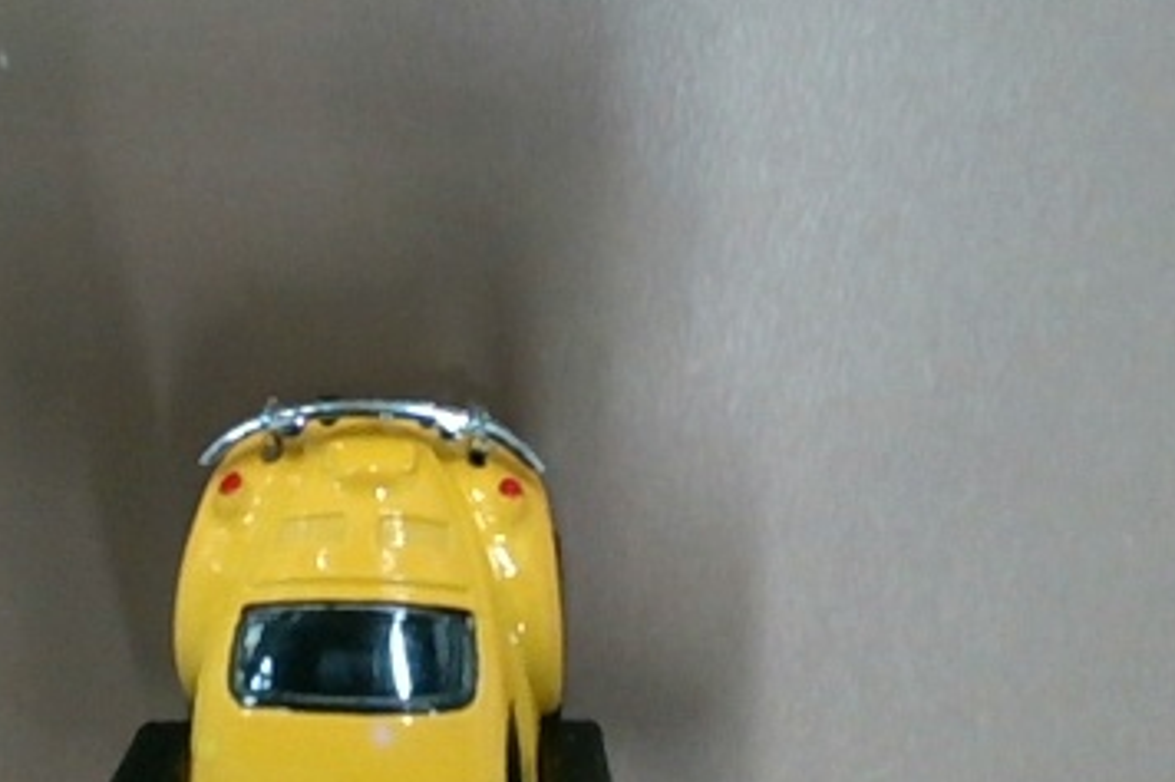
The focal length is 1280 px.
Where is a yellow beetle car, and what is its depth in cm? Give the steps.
Location: (364, 625)
Edges: (193, 742), (536, 742)
Apparent size = 536 - 193 = 343 px
Real size ≈ 3.7 cm
Depth = focal length * real size / apparent size = 1280 * 3.7 / 343 = 13.8 cm
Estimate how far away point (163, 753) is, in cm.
14.9
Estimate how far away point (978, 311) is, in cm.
15.6
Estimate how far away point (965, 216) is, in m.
0.154
